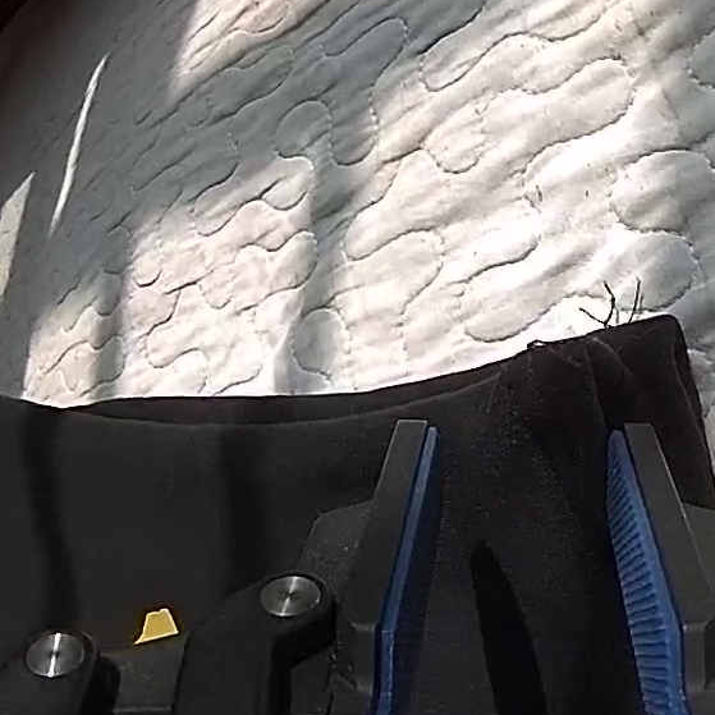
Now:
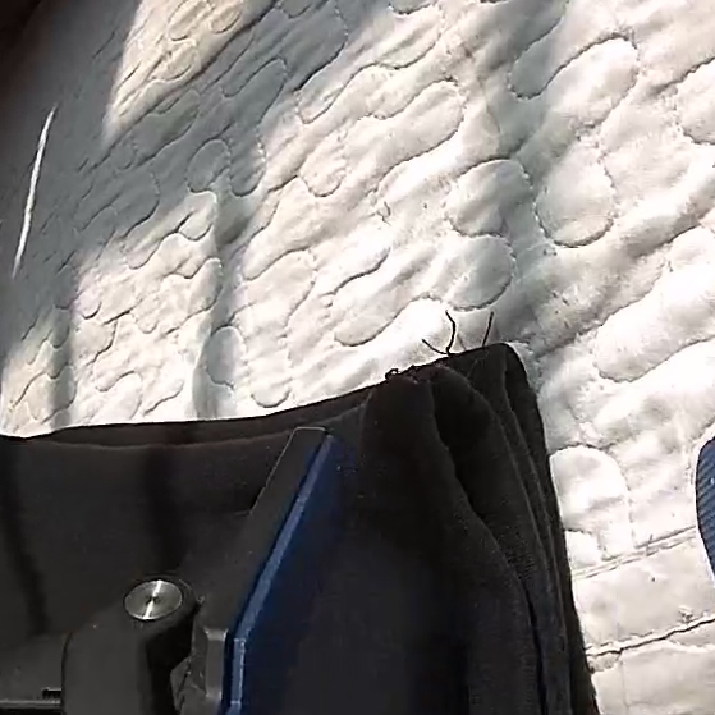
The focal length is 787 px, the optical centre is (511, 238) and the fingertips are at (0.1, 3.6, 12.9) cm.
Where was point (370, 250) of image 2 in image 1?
[514, 237]
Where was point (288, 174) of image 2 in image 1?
[409, 145]
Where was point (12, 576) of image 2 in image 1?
[39, 552]
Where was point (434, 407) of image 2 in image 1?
[595, 392]
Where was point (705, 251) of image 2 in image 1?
out of view
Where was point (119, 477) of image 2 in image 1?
[186, 454]
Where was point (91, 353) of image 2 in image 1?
[146, 325]
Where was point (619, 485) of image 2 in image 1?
out of view
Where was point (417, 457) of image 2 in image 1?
[566, 440]
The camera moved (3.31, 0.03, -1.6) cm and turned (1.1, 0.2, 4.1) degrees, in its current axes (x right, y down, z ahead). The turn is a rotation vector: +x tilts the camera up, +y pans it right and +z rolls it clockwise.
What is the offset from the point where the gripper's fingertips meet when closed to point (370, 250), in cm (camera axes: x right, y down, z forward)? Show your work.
Same point in image 1: (514, 237)
Lens distortion: small
With the camera's turn undone = (514, 237) rotated by (-1.1, -0.2, -4.1) degrees = (512, 252)
Disparity in x = 512 - 370 = 142 px
Pixels from centre = 512 - 511 = 1 px
Depth = (focal length * move right - pixels from centre * move ahead) / disparity = (787 * 3.31 - 1 * (-1.6)) / 142 = (2604.97 - (-1.6)) / 142 = 2606.57 / 142 = 18.4 cm
Right of the camera = (x - centre x) * depth / focal length = (370 - 511) * 18.4 / 787 = -3.3 cm
Down from the camera = (y - centre y) * depth / focal length = (250 - 238) * 18.4 / 787 = 0.3 cm
From the fingertips = (right, down, depth) - fingertips = (-3.3, 0.3, 18.4) - (0.1, 3.6, 12.9) = (-3.4, -3.3, 5.5) cm
Between the fingers? no
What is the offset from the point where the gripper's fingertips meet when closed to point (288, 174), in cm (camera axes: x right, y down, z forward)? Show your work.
Same point in image 1: (409, 145)
Lens distortion: small
With the camera's turn undone = (409, 145) rotated by (-1.1, -0.2, -4.1) degrees = (401, 168)
Disparity in x = 401 - 288 = 113 px
Pixels from centre = 401 - 511 = -110 px
Depth = (focal length * move right - pixels from centre * move ahead) / disparity = (787 * 3.31 - (-110) * (-1.6)) / 113 = (2604.97 - 176) / 113 = 2428.97 / 113 = 21.5 cm
Right of the camera: about -6.3 cm
Down from the camera: about -1.8 cm
From the fingertips = (right, down, depth) - fingertips = (-6.3, -1.8, 21.5) - (0.1, 3.6, 12.9) = (-6.4, -5.4, 8.6) cm
Between the fingers? no
